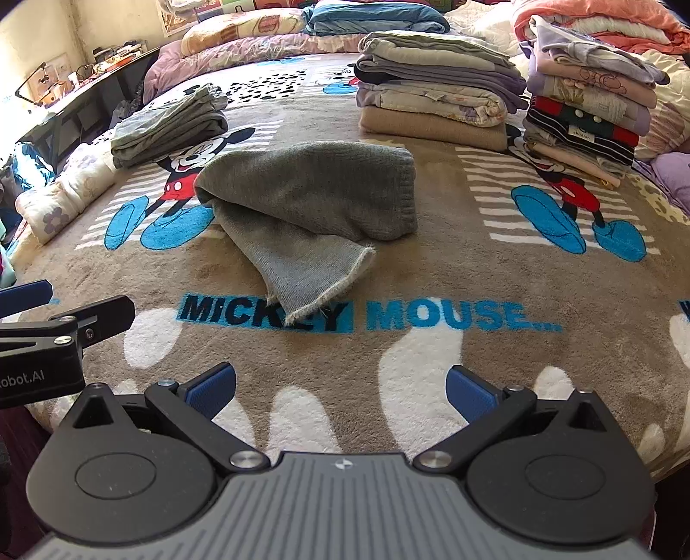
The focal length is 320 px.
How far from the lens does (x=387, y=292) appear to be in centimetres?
28.9

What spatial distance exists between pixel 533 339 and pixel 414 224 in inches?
6.44

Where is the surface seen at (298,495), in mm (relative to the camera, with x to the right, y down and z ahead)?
(-7, 35, 47)

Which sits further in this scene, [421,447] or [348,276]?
[348,276]

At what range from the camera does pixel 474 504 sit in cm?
4.3

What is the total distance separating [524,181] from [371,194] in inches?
9.48

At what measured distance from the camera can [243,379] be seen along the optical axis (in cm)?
25.1

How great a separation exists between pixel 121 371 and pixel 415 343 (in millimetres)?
280

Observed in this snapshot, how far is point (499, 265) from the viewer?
0.962 feet

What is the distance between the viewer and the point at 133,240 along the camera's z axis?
14.67 inches

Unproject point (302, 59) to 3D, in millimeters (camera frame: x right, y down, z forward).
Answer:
(-138, -837, 937)

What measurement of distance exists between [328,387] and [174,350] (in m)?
0.150

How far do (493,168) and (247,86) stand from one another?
2.517ft

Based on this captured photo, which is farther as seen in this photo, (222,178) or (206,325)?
(222,178)

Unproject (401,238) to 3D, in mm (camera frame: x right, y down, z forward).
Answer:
(63, -55, 330)

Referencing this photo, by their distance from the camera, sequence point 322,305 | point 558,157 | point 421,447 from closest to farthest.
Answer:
point 421,447 → point 322,305 → point 558,157

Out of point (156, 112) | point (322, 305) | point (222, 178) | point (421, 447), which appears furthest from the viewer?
point (156, 112)

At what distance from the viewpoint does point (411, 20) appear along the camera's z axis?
0.902 m

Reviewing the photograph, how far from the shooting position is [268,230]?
329mm

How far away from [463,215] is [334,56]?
0.995 metres

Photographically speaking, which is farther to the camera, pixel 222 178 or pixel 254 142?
pixel 254 142

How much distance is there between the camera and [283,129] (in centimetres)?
51.8

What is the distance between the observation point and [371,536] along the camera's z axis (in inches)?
1.50
